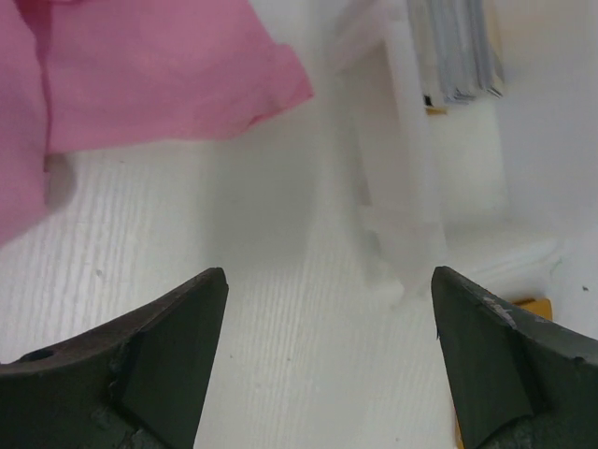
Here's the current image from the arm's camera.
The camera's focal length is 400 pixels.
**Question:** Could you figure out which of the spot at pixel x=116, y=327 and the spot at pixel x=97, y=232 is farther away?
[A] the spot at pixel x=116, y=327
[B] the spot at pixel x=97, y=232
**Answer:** B

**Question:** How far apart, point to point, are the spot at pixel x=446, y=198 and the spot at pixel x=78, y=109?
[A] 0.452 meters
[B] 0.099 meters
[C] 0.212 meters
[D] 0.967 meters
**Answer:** C

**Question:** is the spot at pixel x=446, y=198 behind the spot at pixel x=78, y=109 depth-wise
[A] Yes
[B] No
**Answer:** A

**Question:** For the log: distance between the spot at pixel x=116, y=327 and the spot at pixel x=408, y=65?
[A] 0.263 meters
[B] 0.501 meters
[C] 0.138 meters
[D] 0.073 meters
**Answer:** C

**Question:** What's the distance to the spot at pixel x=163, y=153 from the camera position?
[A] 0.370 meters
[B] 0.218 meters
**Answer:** B

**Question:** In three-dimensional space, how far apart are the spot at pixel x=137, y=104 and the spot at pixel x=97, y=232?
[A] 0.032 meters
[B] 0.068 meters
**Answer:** B

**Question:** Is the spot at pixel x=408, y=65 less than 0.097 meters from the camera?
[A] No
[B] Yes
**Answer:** A

